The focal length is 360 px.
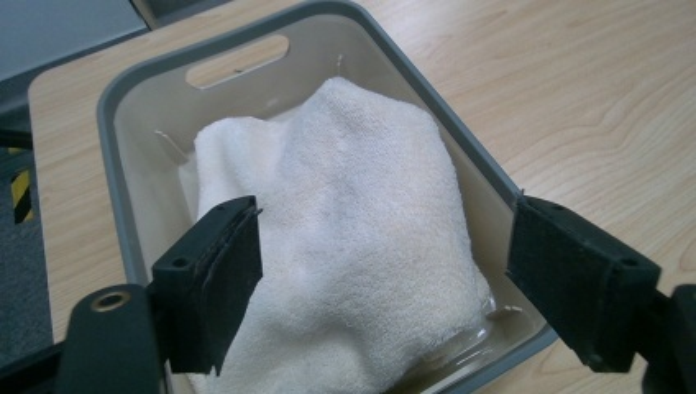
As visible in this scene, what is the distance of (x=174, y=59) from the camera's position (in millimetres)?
252

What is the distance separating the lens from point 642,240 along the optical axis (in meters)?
0.255

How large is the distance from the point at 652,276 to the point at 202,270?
83mm

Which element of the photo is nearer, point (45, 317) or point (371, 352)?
point (371, 352)

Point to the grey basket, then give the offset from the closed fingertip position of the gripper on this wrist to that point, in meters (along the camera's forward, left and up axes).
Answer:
(115, 155), offset (0.104, 0.152, 0.033)

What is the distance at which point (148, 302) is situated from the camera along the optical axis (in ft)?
0.205

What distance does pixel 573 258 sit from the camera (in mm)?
74

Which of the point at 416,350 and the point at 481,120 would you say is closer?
the point at 416,350

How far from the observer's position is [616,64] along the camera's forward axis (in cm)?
33.2

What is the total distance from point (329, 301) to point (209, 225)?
6.8 centimetres

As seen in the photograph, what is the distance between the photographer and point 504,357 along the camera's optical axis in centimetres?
15.2

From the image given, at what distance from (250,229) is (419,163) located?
0.093 meters

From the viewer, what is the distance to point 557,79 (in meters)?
0.328

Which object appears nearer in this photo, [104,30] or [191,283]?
[191,283]

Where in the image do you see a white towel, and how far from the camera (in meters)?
[343, 245], 0.146 meters

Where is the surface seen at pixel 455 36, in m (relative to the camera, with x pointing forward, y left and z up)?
(0.363, -0.110, 0.164)

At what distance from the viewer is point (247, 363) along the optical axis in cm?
15.2

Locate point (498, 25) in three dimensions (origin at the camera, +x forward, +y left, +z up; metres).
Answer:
(0.367, -0.155, 0.178)

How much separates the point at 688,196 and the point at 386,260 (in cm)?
27.8
